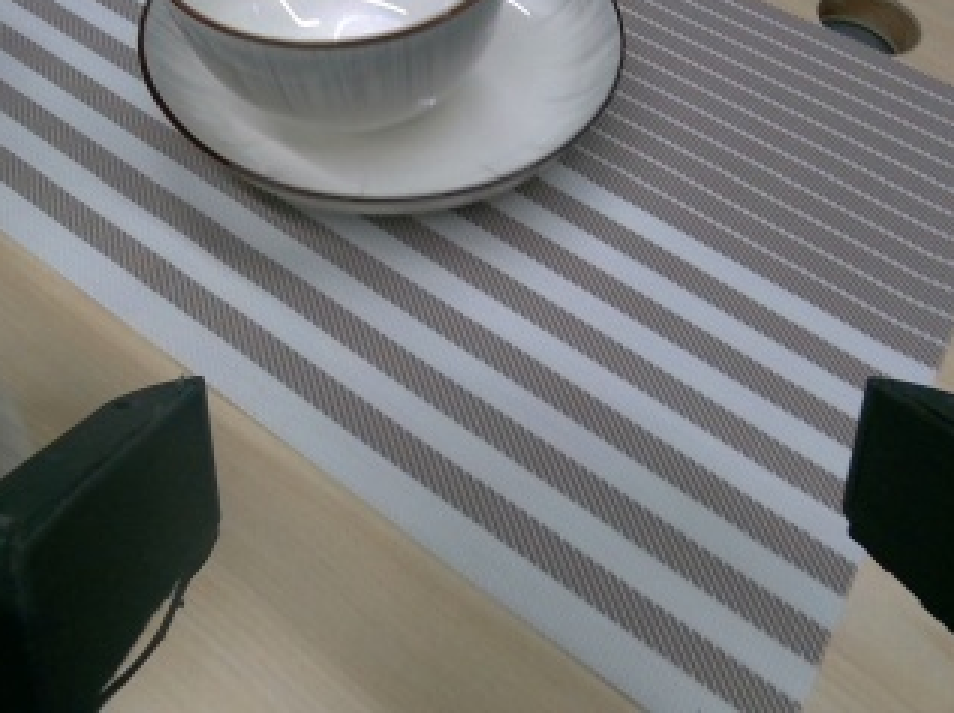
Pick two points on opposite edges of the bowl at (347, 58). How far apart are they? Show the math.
Physical size ≈ 9.4 cm
Edge pixels: (203, 61), (473, 61)
Size in the image = 473 - 203 = 270 px
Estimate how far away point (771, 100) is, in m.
0.286
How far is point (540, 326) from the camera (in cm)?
22.8
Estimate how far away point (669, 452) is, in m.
0.209
